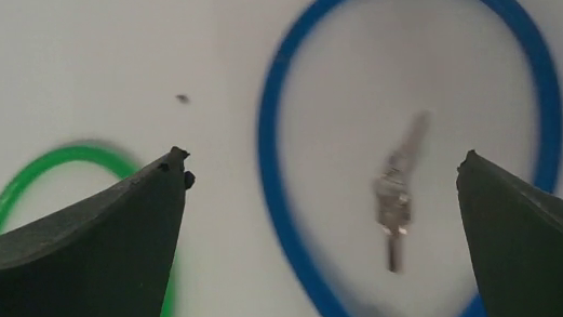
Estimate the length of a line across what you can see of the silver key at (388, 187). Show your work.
Physical size ≈ 2.1 cm
Endpoints: (372, 185), (409, 191)
Size in pixels = sqrt((409 - 372)^2 + (191 - 185)^2) = 37 px
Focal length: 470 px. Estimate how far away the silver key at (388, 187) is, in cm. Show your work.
Depth = focal length * physical size / size in pixels = 470 * 2.1 / 37 = 26.7 cm
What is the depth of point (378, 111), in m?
0.274
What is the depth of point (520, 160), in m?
0.238
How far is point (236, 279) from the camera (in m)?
0.281
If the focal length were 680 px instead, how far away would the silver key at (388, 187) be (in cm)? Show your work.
Depth = focal length * physical size / size in pixels = 680 * 2.1 / 37 = 38.6 cm
